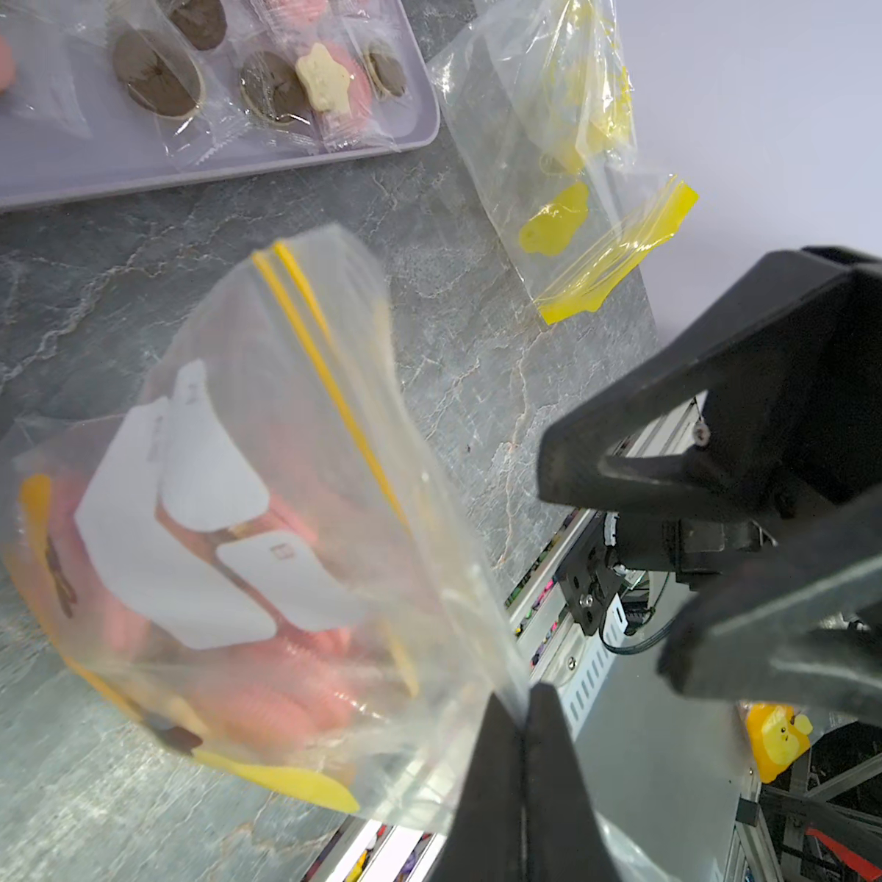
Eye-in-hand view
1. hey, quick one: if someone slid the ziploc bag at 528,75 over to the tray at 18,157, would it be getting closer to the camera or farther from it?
Closer
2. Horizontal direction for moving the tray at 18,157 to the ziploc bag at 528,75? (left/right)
Right
